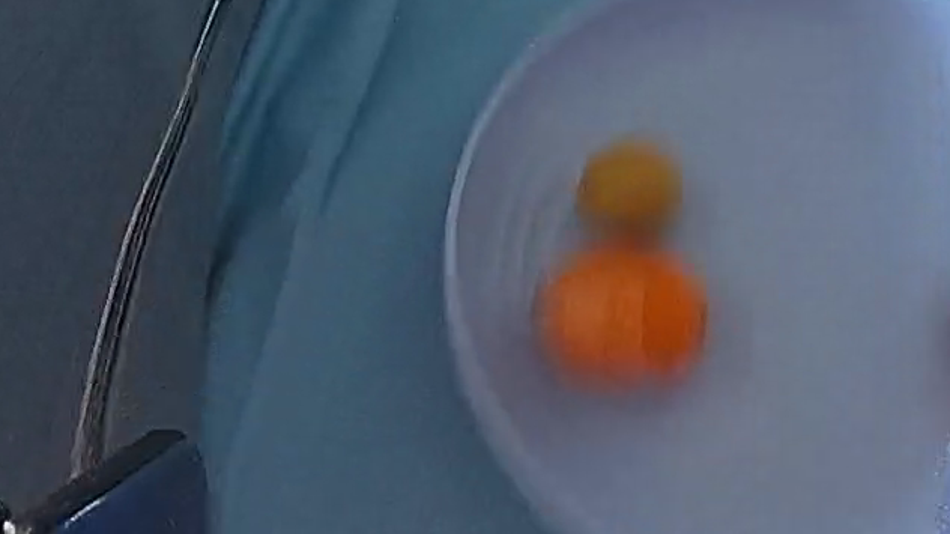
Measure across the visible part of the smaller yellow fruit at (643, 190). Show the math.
True size ≈ 2.8 cm
Opposite edges: (578, 185), (681, 193)
Size in the image = √((681 - 578)² + (193 - 185)²) = 103 px
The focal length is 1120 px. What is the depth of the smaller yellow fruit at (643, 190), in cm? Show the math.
Depth = focal length × true size / size in the image = 1120 × 2.8 / 103 = 30.4 cm
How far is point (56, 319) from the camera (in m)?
0.217
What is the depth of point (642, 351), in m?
0.266
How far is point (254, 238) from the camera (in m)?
0.295
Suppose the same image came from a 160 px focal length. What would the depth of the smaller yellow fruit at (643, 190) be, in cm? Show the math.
Depth = focal length × true size / size in the image = 160 × 2.8 / 103 = 4.3 cm
